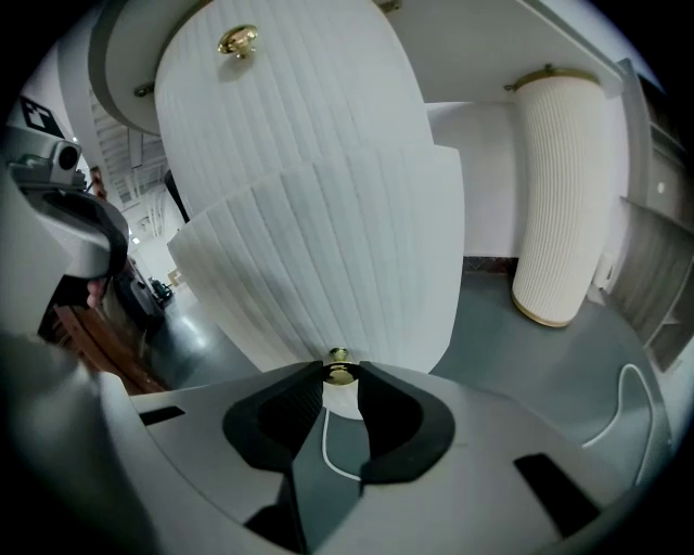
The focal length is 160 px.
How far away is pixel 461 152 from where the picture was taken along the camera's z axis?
441 millimetres

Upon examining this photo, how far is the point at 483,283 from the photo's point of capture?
0.573 meters

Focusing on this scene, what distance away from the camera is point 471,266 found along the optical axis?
66.6 cm

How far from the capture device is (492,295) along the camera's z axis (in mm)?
506

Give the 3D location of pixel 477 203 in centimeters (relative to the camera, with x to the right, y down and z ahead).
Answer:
(53.2, -30.8, 51.3)

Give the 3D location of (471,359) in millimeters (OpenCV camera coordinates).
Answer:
(347, 218, 357)

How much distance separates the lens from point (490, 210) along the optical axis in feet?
1.635

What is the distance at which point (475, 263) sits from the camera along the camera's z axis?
64.9cm

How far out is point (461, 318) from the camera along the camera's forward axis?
0.481 meters

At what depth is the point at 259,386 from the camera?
2.55 inches

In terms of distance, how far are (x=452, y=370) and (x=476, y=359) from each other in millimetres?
78

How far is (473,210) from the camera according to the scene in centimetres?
53.8

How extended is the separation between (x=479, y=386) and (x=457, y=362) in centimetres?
8.8

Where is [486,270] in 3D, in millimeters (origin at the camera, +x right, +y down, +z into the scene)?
(669, -45, 631)
